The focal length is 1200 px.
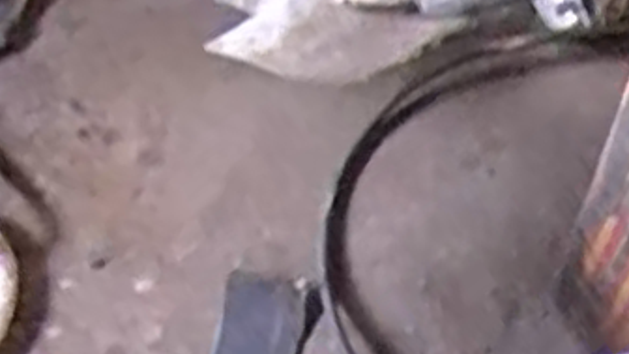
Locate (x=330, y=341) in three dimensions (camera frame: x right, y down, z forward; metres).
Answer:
(0.007, 0.070, 0.511)

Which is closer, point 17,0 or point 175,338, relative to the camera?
point 175,338

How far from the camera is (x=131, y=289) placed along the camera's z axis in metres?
0.52

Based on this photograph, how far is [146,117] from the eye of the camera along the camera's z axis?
56.2 centimetres

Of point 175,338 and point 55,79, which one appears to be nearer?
point 175,338

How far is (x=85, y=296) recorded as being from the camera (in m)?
0.53

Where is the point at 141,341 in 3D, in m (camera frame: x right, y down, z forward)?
(-0.072, 0.069, 0.514)

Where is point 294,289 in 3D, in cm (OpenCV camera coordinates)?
(-0.8, 4.8, 51.2)

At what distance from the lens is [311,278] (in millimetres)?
517

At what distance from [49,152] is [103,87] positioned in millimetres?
40

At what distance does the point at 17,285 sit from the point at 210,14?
0.15m

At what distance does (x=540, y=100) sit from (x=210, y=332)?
18.3 centimetres

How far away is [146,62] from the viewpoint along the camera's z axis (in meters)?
0.57

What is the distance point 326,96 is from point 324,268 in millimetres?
79

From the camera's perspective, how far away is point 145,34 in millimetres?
576

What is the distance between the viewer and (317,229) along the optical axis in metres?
0.53

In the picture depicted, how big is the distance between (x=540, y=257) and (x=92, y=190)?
20.4 cm

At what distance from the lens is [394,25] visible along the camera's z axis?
54.9 centimetres

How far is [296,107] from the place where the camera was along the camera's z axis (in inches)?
21.46

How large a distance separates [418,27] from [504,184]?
0.270 ft
